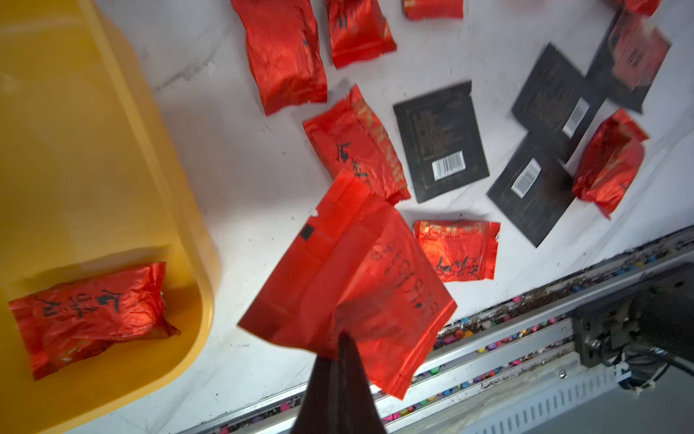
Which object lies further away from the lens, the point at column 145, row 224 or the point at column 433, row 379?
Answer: the point at column 433, row 379
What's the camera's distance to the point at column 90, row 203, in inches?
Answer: 7.0 inches
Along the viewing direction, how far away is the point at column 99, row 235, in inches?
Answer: 7.2 inches
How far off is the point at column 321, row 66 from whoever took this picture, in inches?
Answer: 7.5 inches
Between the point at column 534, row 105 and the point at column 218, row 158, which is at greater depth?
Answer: the point at column 534, row 105
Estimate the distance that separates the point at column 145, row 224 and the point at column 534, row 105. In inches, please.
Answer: 14.6 inches
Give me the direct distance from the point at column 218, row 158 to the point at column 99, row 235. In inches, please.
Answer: 4.0 inches
